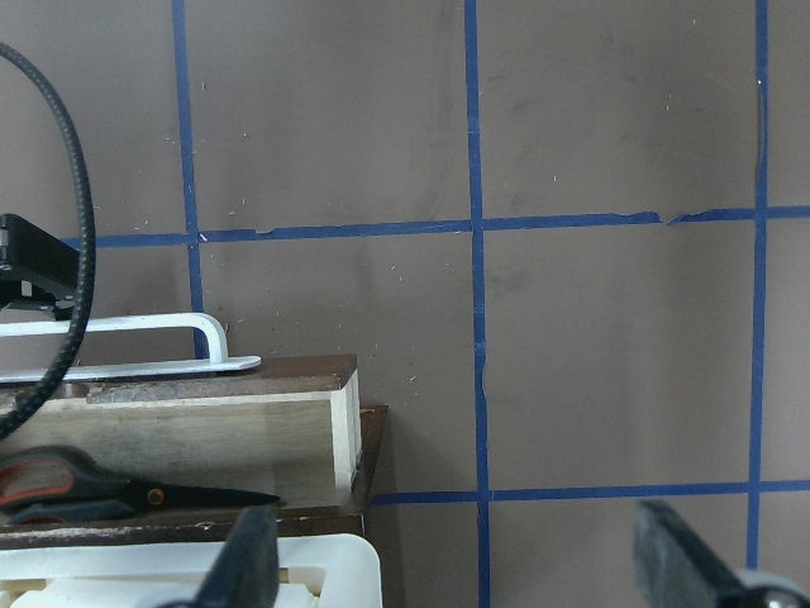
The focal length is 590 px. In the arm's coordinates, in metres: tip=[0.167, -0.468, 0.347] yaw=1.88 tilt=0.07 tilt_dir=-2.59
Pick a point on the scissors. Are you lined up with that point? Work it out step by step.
Scissors: at (52, 484)
Where the gripper would land: (432, 359)
Offset right in the picture ≈ -0.257 m
Offset up in the picture ≈ -0.064 m
Picture right, in the arm's axes = (cos(yaw), sin(yaw)) = (cos(1.88), sin(1.88)) = (-0.304, 0.953)
Picture up, in the arm's axes = (-sin(yaw), cos(yaw)) = (-0.953, -0.304)
Move = offset right * picture right + offset up * picture up = -0.257 * (-0.304, 0.953) + (-0.064) * (-0.953, -0.304) = (0.139, -0.225) m
New position = tip + move = (0.167, -0.468) + (0.139, -0.225) = (0.306, -0.693) m
Length of the move = sqrt(0.139^2 + (-0.225)^2) = 0.264 m
Lined up (within 0.02 m)? 0.264 >= 0.02, so no
